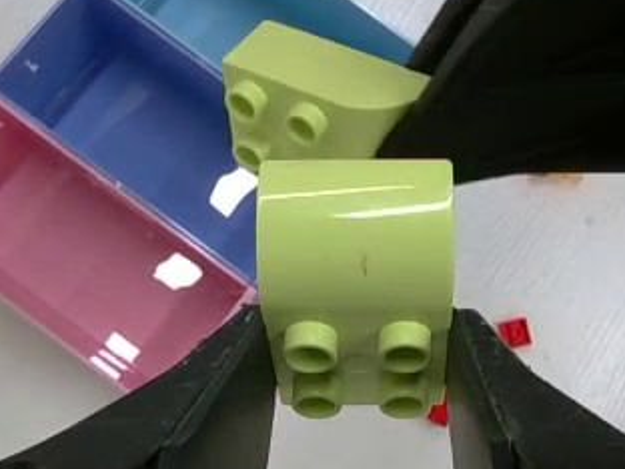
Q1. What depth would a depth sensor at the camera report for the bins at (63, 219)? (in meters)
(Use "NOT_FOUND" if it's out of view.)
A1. ~0.450 m.

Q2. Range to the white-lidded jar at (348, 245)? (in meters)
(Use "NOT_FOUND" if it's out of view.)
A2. NOT_FOUND

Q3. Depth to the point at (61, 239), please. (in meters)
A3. ~0.448 m.

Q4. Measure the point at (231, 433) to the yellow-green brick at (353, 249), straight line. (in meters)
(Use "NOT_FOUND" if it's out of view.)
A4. ~0.035 m.

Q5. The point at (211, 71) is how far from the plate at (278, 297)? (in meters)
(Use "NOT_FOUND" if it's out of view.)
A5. NOT_FOUND

